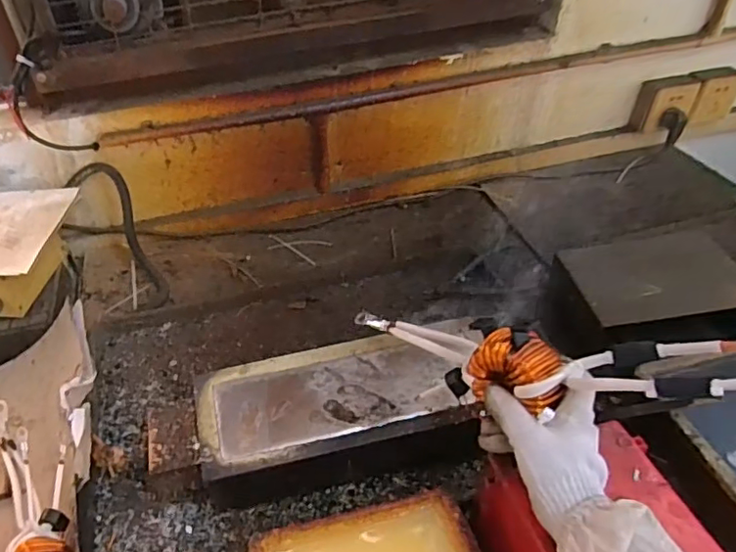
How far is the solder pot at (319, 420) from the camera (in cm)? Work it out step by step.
Edge pixels: (201, 475), (475, 414)
True size: about 32.1 cm
Size in the image = sqrt((475 - 201)^2 + (475 - 414)^2) = 281 px
Focal length: about 570 px
Distance from the camera = focal length * true size / size in the image = 570 * 32.1 / 281 = 65.1 cm
